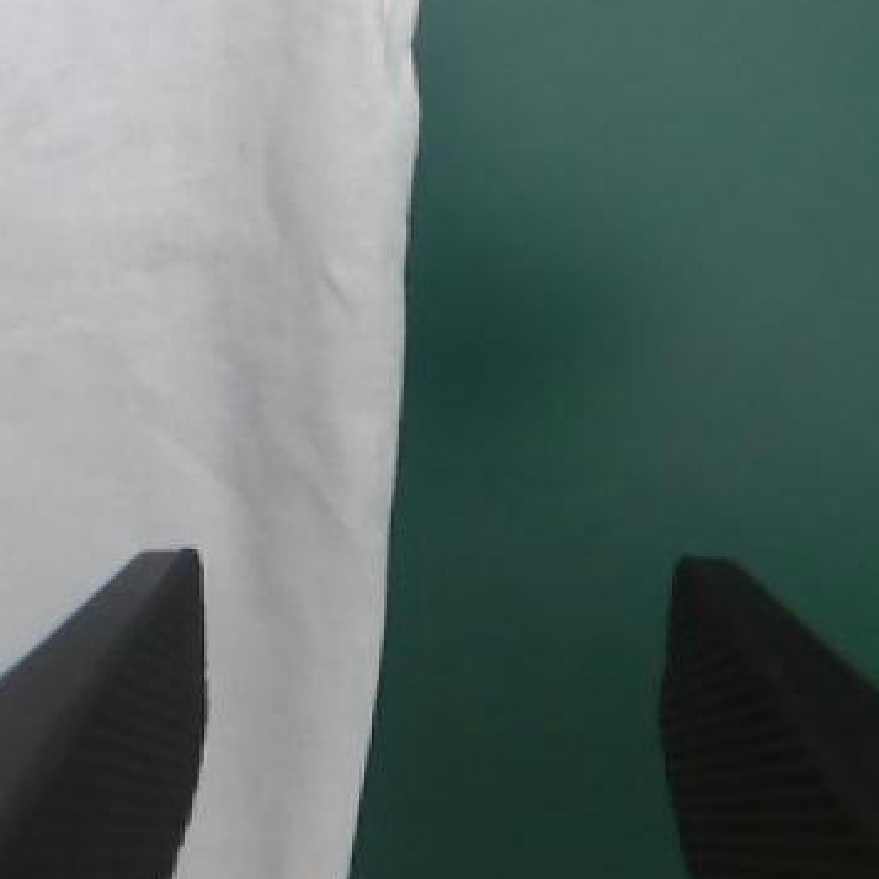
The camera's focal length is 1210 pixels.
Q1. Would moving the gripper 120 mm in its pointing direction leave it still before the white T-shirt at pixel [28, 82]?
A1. Nope.

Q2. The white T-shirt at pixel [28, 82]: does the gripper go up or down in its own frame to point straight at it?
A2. The gripper should go up.

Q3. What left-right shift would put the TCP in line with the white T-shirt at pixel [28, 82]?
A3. Maybe 2.2 in left.

